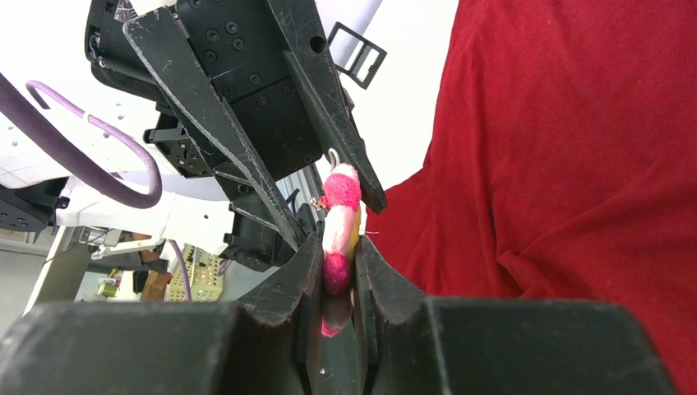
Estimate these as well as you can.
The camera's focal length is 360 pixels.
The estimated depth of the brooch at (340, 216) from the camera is 12.1 cm.
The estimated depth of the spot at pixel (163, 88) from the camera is 15.5 cm.
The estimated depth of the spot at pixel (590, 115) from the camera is 27.6 cm.
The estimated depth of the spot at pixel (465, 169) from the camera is 35.8 cm.
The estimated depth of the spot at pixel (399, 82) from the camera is 52.1 cm.
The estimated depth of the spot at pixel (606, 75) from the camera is 27.4 cm.
